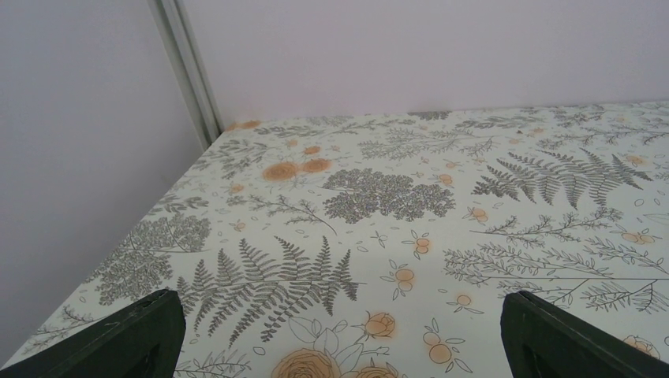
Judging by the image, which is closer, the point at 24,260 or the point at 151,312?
the point at 151,312

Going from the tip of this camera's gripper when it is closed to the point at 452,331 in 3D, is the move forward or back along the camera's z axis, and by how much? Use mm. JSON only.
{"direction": "forward", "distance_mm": 111}

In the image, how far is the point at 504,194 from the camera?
0.307m

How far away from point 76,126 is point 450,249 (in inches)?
13.76

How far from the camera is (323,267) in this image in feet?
0.857

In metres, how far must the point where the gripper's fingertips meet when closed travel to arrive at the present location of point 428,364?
0.127

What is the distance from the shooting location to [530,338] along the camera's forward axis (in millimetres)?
80

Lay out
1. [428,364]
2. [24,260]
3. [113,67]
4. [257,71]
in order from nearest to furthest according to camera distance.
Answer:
[428,364], [24,260], [113,67], [257,71]

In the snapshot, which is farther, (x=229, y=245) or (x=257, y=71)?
(x=257, y=71)

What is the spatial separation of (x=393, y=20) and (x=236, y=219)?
0.305 meters

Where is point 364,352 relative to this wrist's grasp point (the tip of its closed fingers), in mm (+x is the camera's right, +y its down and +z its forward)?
(15, 63, 107)

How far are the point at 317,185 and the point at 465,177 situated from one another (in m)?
0.149

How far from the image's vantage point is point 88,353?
62 millimetres

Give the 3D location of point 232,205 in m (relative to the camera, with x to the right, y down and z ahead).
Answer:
(-0.104, 0.018, 0.344)

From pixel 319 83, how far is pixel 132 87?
0.231 m

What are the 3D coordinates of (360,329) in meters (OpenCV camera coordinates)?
(0.016, 0.089, 0.214)

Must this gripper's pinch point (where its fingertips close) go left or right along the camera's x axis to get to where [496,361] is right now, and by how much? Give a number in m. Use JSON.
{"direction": "right", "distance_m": 0.087}

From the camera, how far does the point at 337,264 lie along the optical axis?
0.263 m

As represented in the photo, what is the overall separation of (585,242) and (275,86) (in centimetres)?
40.7

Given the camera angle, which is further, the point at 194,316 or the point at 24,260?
the point at 24,260

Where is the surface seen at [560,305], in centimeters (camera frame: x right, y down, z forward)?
(14.1, 7.3, 21.2)

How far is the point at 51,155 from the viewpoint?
29.2 centimetres

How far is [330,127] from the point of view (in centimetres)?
47.3

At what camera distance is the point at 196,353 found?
0.214 metres

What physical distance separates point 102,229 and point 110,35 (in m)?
0.203

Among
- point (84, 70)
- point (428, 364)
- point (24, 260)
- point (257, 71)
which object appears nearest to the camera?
point (428, 364)

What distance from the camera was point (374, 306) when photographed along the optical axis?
227mm
